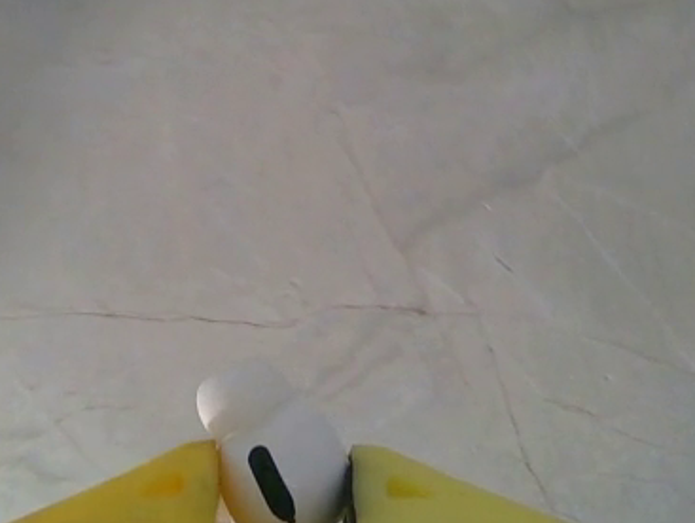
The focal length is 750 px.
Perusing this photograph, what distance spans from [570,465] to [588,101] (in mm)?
84

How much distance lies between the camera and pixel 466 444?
18.7 cm

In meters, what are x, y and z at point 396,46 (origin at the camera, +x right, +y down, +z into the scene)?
(0.013, -0.057, 0.196)

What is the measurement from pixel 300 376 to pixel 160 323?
0.155 feet

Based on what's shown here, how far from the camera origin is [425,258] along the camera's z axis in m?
0.192

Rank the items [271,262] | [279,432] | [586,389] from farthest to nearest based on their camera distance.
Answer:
[271,262] > [586,389] > [279,432]

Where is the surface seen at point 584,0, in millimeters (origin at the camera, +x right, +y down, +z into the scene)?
(57, -63, 181)

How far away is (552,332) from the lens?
0.181 metres

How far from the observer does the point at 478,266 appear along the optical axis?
0.187 meters

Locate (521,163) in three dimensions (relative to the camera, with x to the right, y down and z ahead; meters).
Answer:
(0.042, -0.024, 0.184)

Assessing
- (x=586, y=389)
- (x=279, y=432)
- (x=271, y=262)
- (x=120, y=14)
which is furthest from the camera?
(x=120, y=14)

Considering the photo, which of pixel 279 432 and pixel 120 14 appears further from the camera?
pixel 120 14

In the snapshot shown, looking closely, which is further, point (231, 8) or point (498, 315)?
point (231, 8)

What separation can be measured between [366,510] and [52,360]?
18.3 cm

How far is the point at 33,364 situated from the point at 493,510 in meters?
0.195

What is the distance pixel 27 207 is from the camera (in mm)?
238

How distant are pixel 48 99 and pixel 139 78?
0.037 m

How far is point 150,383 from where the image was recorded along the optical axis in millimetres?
218

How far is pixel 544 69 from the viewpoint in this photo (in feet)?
0.602

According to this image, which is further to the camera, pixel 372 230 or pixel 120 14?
pixel 120 14

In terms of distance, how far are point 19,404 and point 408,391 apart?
0.129 metres

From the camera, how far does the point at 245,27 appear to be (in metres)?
0.212

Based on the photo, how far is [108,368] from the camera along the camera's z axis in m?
0.223
